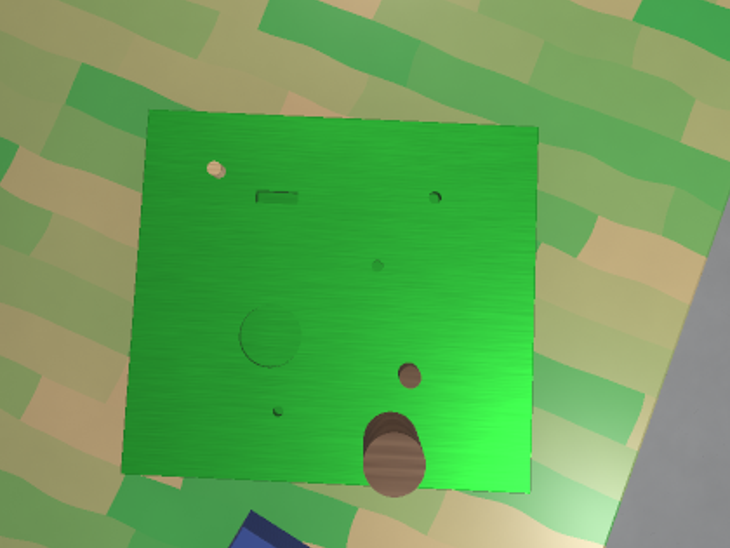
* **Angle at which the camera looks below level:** 90°
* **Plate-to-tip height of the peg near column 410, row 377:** 0.014 meters
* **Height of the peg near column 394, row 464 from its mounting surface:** 0.043 meters
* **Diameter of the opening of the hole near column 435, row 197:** 0.006 meters
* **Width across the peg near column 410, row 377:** 0.010 meters
